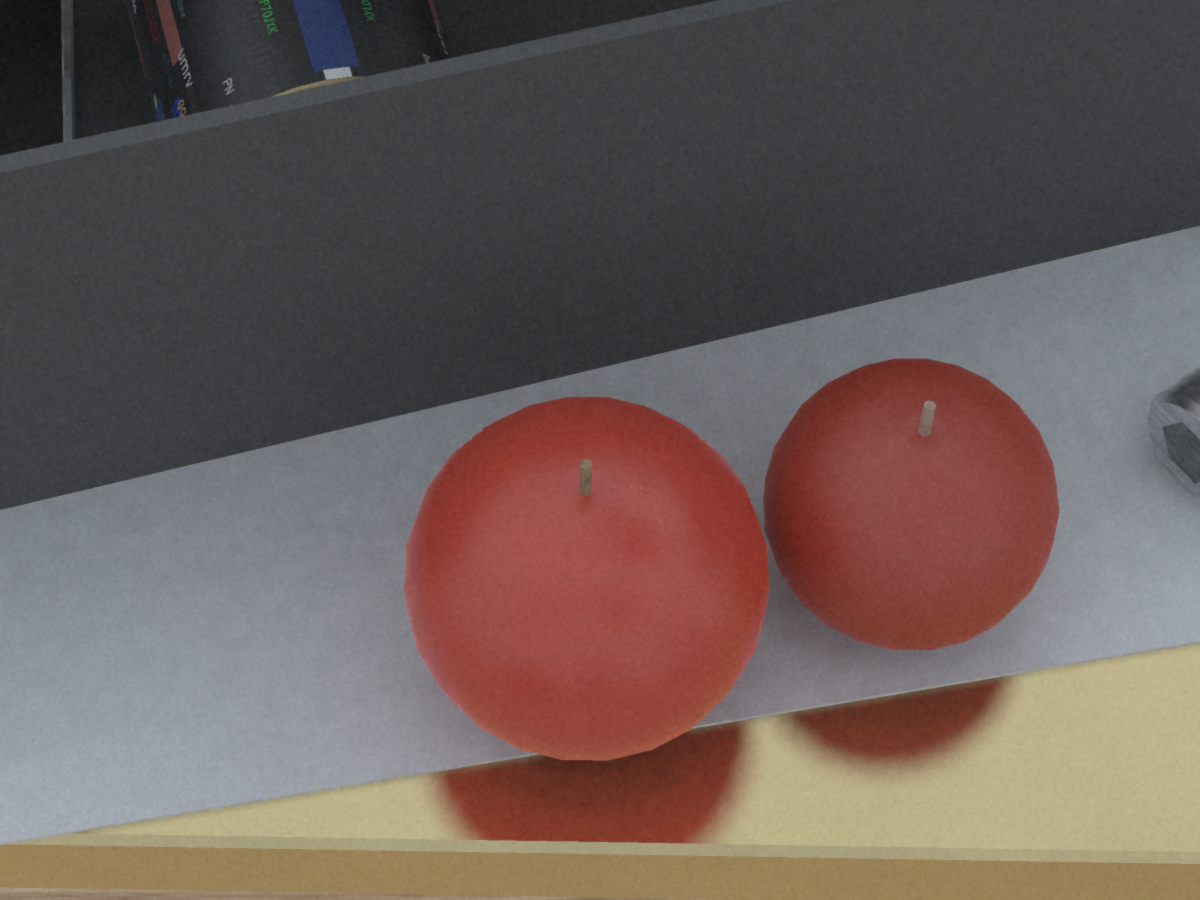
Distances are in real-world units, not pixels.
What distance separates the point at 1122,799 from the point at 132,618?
0.752 feet

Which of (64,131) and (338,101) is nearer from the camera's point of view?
(338,101)

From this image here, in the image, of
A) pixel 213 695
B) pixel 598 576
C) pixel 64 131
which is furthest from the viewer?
pixel 64 131

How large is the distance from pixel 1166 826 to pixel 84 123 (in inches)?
12.83

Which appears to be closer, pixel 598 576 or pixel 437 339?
pixel 598 576

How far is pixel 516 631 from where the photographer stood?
52.1 cm

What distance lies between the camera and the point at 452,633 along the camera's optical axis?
530 mm

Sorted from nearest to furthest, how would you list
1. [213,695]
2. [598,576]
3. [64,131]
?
[598,576] → [213,695] → [64,131]

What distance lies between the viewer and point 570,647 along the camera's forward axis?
51.9 cm

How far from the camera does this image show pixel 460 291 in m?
0.587

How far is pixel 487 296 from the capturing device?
59.1cm

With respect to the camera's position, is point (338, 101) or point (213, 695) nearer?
point (338, 101)

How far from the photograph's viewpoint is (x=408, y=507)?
60.8 centimetres

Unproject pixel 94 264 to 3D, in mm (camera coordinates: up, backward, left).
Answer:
(39, -542, 107)

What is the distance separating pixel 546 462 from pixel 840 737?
0.102 meters

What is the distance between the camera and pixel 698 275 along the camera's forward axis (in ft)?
1.996

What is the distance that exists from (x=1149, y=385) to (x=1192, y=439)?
0.077ft

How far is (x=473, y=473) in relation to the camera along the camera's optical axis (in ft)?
1.757

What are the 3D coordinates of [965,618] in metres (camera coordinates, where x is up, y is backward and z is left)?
(-0.036, -0.554, -0.079)

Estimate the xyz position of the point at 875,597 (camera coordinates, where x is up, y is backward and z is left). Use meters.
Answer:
(-0.032, -0.549, -0.059)

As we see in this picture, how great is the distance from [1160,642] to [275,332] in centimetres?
21.5

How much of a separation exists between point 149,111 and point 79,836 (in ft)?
0.666

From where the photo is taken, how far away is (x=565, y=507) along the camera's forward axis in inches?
20.60
